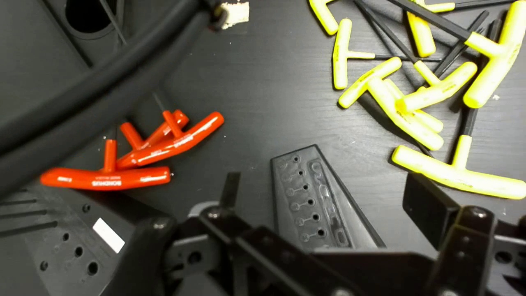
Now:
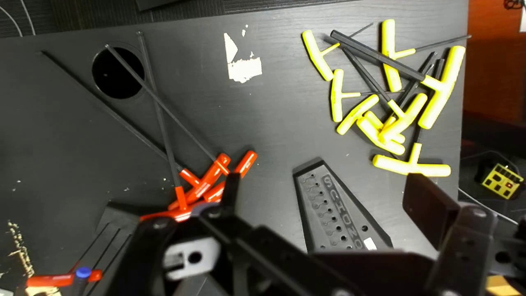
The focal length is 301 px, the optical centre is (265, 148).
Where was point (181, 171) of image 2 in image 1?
[123, 124]
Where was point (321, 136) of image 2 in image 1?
[317, 110]
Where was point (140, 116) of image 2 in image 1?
[98, 55]
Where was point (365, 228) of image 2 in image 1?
hidden
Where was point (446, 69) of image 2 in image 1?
[505, 29]
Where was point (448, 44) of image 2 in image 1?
[505, 5]
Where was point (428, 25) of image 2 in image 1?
out of view
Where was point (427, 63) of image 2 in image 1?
[475, 24]
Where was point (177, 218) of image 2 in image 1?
[91, 178]
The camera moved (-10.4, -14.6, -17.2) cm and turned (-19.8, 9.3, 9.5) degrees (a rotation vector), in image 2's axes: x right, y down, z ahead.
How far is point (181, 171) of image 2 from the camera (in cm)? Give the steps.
In image 1: (123, 124)
Lens distortion: small
Corrected for the turn = (123, 124) rotated by (19.8, -9.3, -9.5) degrees = (30, 38)
Shift in x = 30 − 181 = -151 px
Pixels from centre = 30 − 265 = -235 px
Depth = (focal length × move right − pixels from centre × move ahead) / shift = (301 × (-10.4) − (-235) × (-17.2)) / (-151) = (-3130.4 − 4042) / (-151) = -7172.4 / (-151) = 47.5 cm
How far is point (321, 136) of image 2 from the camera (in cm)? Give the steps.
In image 1: (317, 110)
Lens distortion: small
Corrected for the turn = (317, 110) rotated by (19.8, -9.3, -9.5) degrees = (254, -9)
Shift in y = -9 − 136 = -145 px
Pixels from centre = -9 − 148 = -157 px
Depth = (focal length × move down − pixels from centre × move ahead) / shift = (301 × (-14.6) − (-157) × (-17.2)) / (-145) = (-4394.6 − 2700.4) / (-145) = -7095 / (-145) = 48.9 cm
